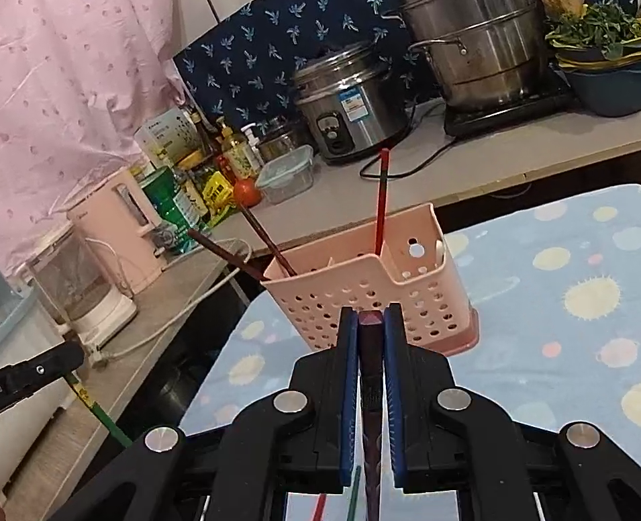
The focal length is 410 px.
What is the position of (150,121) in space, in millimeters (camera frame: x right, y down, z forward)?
(-556, -426, 1206)

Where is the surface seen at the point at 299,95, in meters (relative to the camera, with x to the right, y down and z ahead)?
(-0.059, -0.399, 0.962)

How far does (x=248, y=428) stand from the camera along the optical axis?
7.4 centimetres

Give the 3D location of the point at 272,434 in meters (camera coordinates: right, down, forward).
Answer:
(-0.009, 0.032, 0.072)

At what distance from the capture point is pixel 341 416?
80mm

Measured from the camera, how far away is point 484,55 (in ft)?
2.20

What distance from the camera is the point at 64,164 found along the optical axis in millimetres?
890

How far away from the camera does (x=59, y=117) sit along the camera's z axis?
87.9cm

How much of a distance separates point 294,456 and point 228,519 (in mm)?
21

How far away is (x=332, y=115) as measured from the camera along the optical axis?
36.32 inches

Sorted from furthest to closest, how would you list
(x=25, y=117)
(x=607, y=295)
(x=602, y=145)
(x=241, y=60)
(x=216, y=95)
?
(x=216, y=95)
(x=241, y=60)
(x=25, y=117)
(x=602, y=145)
(x=607, y=295)

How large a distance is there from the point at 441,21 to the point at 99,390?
0.89 metres

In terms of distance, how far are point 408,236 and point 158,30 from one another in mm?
1218

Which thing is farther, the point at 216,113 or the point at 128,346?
the point at 216,113

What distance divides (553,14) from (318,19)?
0.66m

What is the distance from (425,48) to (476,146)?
0.23 m

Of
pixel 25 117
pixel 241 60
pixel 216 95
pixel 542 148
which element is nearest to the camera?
pixel 542 148

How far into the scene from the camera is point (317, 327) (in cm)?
44.3

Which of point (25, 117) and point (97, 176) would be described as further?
point (97, 176)

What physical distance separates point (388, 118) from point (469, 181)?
37.9 centimetres

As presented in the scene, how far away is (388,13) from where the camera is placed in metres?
0.99

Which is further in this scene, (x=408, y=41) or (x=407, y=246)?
(x=408, y=41)

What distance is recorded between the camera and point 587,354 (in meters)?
0.31
